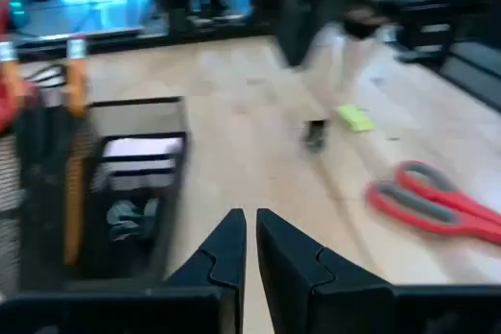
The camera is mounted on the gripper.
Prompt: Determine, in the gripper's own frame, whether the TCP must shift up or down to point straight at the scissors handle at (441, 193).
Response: Down.

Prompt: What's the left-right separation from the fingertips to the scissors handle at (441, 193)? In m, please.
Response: 0.169m to the right.

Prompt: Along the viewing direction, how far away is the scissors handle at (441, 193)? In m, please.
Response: 0.248m.

